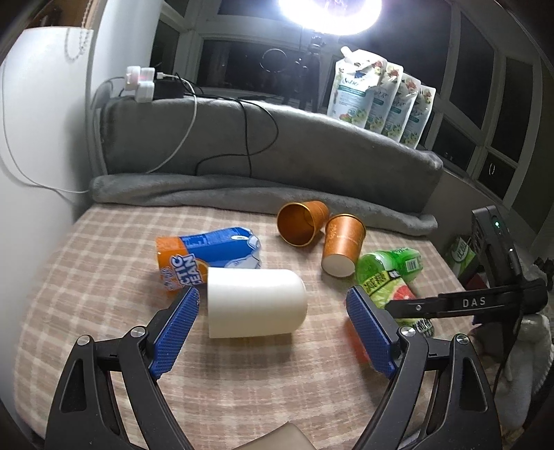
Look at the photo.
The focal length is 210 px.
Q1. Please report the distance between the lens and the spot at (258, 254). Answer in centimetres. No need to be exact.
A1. about 25 cm

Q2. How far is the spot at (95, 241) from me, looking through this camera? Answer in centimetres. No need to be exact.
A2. about 25 cm

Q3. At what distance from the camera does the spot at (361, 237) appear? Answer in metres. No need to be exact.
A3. about 0.31 m

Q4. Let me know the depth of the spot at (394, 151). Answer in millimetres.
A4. about 385 mm

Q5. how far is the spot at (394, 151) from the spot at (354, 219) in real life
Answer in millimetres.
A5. about 217 mm

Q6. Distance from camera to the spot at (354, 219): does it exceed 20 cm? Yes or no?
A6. yes

